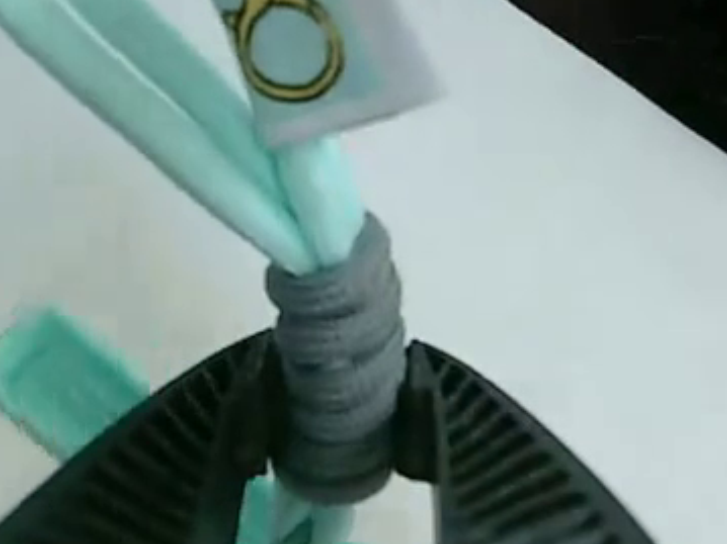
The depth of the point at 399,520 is 0.39 m.
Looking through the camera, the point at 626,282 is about 0.46 m away.
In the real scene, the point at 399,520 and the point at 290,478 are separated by 0.28 m, point to point.
